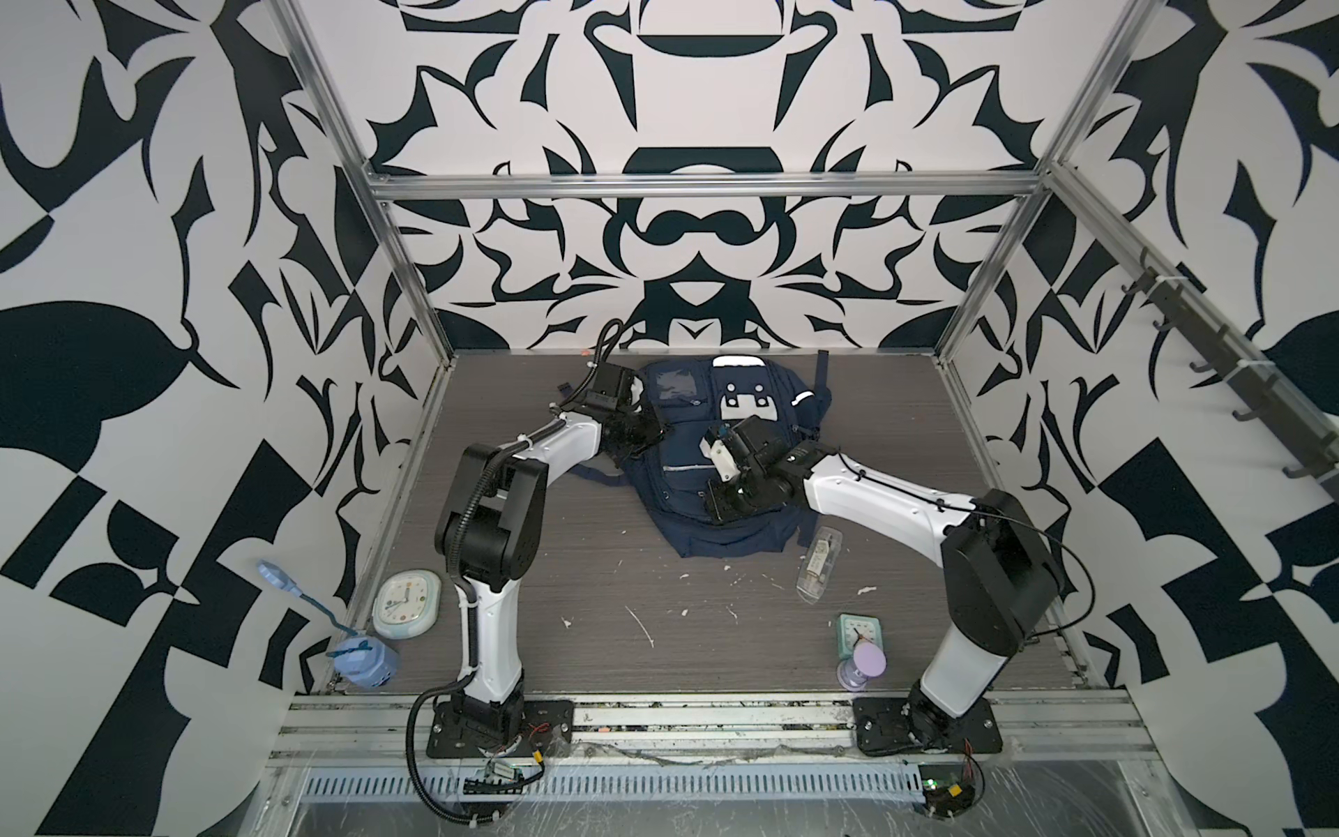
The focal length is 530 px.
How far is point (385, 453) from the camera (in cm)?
102.4
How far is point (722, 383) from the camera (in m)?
1.077
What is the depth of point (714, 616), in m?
0.864
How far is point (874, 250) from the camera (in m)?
1.090
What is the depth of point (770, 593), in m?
0.891
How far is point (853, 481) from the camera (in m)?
0.595
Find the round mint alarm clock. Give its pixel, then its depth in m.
(410, 595), 0.853 m
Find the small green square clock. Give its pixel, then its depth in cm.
(853, 629), 82.8 cm
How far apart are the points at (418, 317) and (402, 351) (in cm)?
11.1
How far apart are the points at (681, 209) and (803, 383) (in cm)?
43.8
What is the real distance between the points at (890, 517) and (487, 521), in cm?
41.9
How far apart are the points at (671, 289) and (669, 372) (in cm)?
19.1
